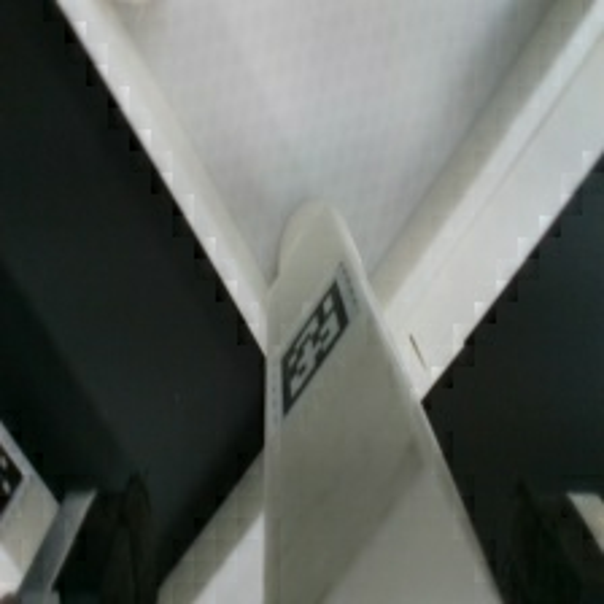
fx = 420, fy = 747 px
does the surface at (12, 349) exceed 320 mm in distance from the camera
No.
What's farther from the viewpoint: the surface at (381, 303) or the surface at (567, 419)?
The surface at (567, 419) is the more distant one.
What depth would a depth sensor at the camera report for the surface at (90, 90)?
About 170 mm.
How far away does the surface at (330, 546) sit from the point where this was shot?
Looks like 66 mm.
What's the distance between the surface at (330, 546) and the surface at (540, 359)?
Around 179 mm.
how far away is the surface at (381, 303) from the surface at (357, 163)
About 36 mm apart.
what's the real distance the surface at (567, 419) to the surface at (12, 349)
That's roughly 262 mm.
